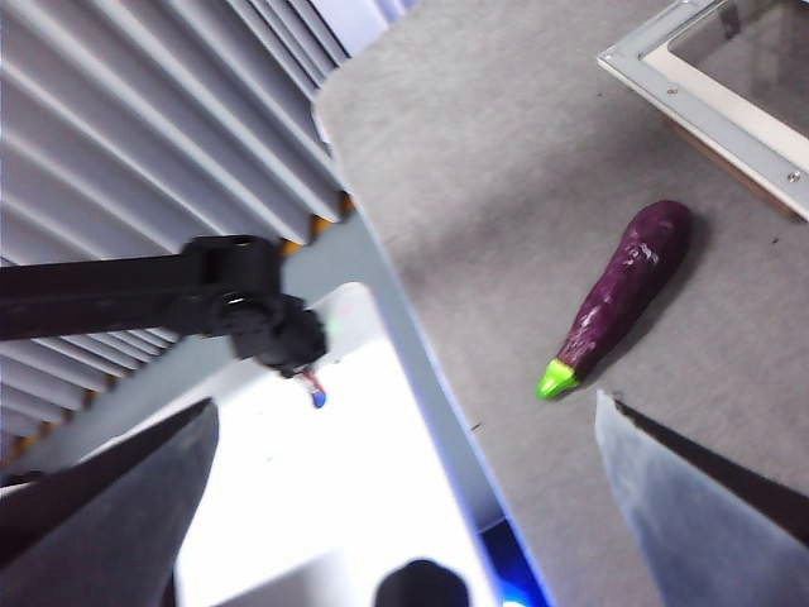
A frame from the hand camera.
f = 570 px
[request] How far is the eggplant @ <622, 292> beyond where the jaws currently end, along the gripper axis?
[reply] 0.26 meters
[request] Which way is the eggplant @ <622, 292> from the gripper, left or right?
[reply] right
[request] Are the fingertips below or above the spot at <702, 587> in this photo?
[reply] above
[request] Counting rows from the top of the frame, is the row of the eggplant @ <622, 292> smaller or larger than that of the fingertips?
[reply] smaller
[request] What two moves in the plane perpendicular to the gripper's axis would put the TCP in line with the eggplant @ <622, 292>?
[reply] right by 0.14 meters; down by 0.07 meters
